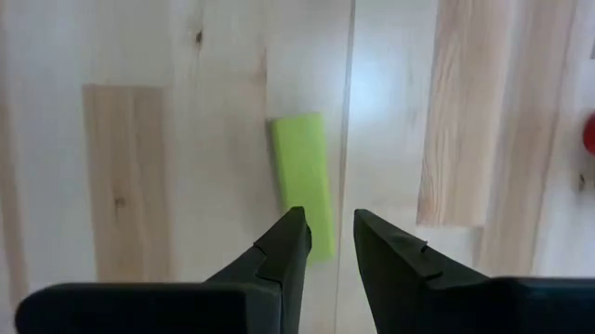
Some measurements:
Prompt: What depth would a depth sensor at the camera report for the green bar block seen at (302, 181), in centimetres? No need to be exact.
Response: ~15 cm

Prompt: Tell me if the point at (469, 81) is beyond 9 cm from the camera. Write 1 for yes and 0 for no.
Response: 1

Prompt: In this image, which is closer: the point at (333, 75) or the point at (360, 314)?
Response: The point at (333, 75)

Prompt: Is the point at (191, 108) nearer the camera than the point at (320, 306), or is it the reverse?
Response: The point at (191, 108)

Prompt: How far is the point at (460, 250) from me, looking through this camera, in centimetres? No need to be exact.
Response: ~18 cm

